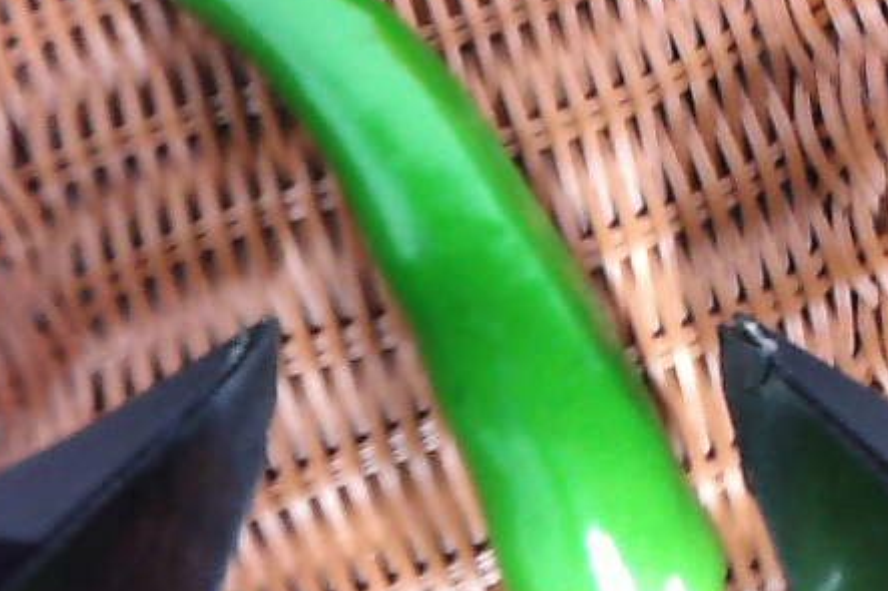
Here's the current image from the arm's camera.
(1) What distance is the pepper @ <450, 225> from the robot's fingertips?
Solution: That's about 20 mm.
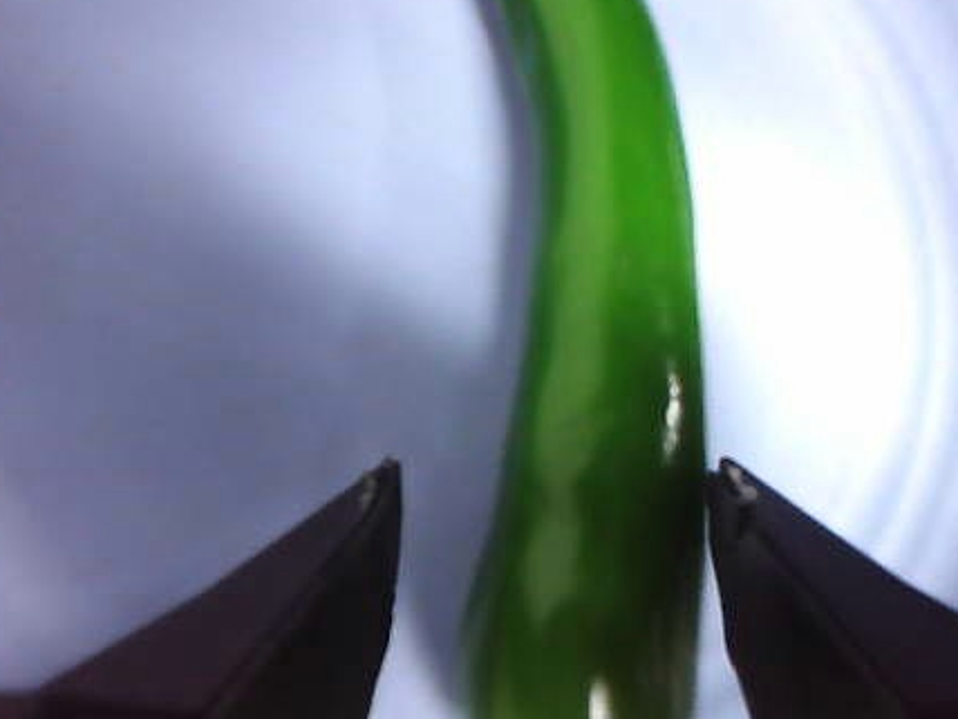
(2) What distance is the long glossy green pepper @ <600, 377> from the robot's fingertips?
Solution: That's about 34 mm.
